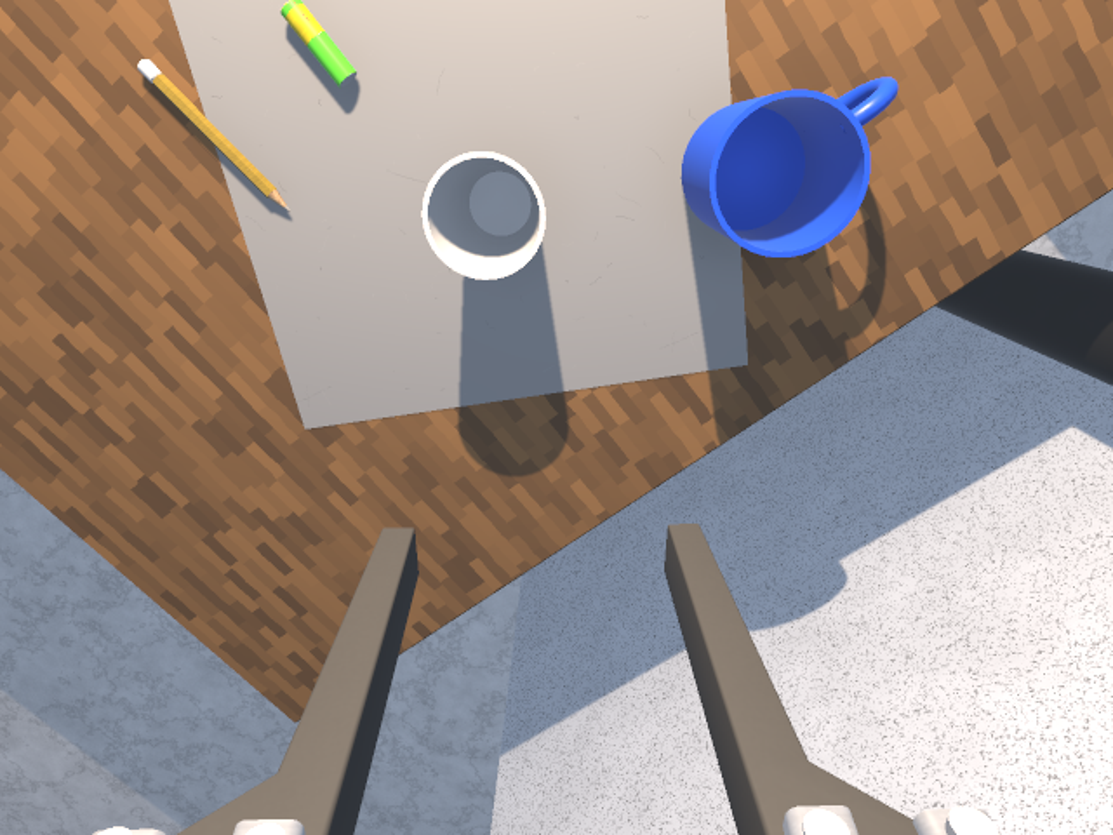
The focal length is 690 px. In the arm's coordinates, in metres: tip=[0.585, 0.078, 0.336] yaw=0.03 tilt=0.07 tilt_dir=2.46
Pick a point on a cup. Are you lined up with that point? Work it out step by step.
Cup: at (484, 214)
Spot straight below the gripper: (565, 256)
Gap right in the picture: about -0.053 m
Gap up in the picture: about 0.028 m
Picture right, in the arm's axes = (cos(yaw), sin(yaw)) = (cos(0.03), sin(0.03)) = (1.000, 0.030)
Picture up, in the arm's axes = (-sin(yaw), cos(yaw)) = (-0.030, 1.000)
Move = gap right * picture right + gap up * picture up = -0.053 * (1.000, 0.030) + 0.028 * (-0.030, 1.000) = (-0.054, 0.026) m
Target = tip + move = (0.585, 0.078) + (-0.054, 0.026) = (0.531, 0.104) m
Length of the move = sqrt((-0.054)^2 + 0.026^2) = 0.060 m
Lined up (within 0.02 m)? 0.060 >= 0.02, so no
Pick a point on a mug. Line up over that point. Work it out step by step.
Mug: at (783, 167)
Spot straight below the gripper: (565, 256)
Gap right in the picture: about 0.138 m
Gap up in the picture: about 0.057 m
Picture right, in the arm's axes = (cos(yaw), sin(yaw)) = (cos(0.03), sin(0.03)) = (1.000, 0.030)
Picture up, in the arm's axes = (-sin(yaw), cos(yaw)) = (-0.030, 1.000)
Move = gap right * picture right + gap up * picture up = 0.138 * (1.000, 0.030) + 0.057 * (-0.030, 1.000) = (0.136, 0.061) m
Target = tip + move = (0.585, 0.078) + (0.136, 0.061) = (0.721, 0.139) m
Length of the move = sqrt(0.136^2 + 0.061^2) = 0.149 m
Lined up before the move (within 0.02 m)? 0.149 >= 0.02, so no
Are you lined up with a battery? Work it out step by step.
Battery: at (319, 42)
Spot straight below the gripper: (565, 256)
Gap right in the picture: about -0.146 m
Gap up in the picture: about 0.125 m
Picture right, in the arm's axes = (cos(yaw), sin(yaw)) = (cos(0.03), sin(0.03)) = (1.000, 0.030)
Picture up, in the arm's axes = (-sin(yaw), cos(yaw)) = (-0.030, 1.000)
Move = gap right * picture right + gap up * picture up = -0.146 * (1.000, 0.030) + 0.125 * (-0.030, 1.000) = (-0.150, 0.121) m
Target = tip + move = (0.585, 0.078) + (-0.150, 0.121) = (0.435, 0.199) m
Length of the move = sqrt((-0.150)^2 + 0.121^2) = 0.193 m
Lined up (within 0.02 m)? 0.193 >= 0.02, so no
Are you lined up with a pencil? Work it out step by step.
Pencil: at (209, 131)
Spot straight below the gripper: (565, 256)
Gap right in the picture: about -0.223 m
Gap up in the picture: about 0.078 m
Picture right, in the arm's axes = (cos(yaw), sin(yaw)) = (cos(0.03), sin(0.03)) = (1.000, 0.030)
Picture up, in the arm's axes = (-sin(yaw), cos(yaw)) = (-0.030, 1.000)
Move = gap right * picture right + gap up * picture up = -0.223 * (1.000, 0.030) + 0.078 * (-0.030, 1.000) = (-0.225, 0.071) m
Target = tip + move = (0.585, 0.078) + (-0.225, 0.071) = (0.360, 0.149) m
Length of the move = sqrt((-0.225)^2 + 0.071^2) = 0.236 m
Lined up (within 0.02 m)? 0.236 >= 0.02, so no
